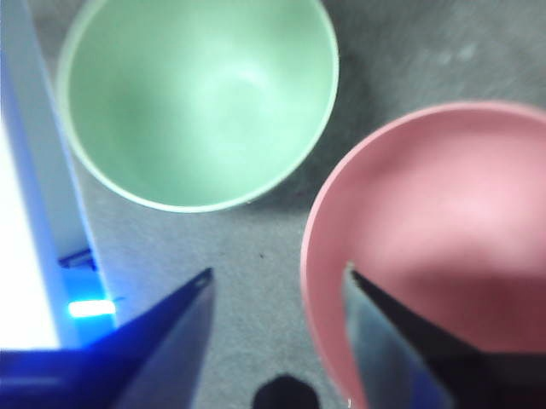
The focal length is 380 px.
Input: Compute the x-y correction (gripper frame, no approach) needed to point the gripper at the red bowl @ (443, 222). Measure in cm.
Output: 9.9 to the right / 2.3 down
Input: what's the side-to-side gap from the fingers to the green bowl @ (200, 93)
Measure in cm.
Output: 5.4 to the left
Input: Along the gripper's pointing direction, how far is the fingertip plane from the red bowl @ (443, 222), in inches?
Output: 3.8
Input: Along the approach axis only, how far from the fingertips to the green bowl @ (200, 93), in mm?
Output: 161
